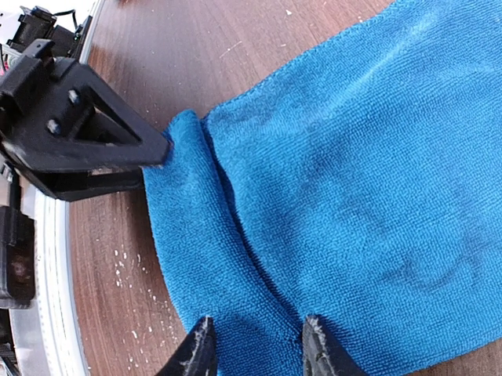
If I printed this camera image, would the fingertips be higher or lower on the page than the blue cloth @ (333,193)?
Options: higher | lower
lower
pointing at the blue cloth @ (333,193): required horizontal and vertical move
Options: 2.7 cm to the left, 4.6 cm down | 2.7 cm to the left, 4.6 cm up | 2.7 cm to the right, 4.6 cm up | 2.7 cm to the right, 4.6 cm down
2.7 cm to the right, 4.6 cm up
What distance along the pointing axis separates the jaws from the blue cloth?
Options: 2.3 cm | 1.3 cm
2.3 cm
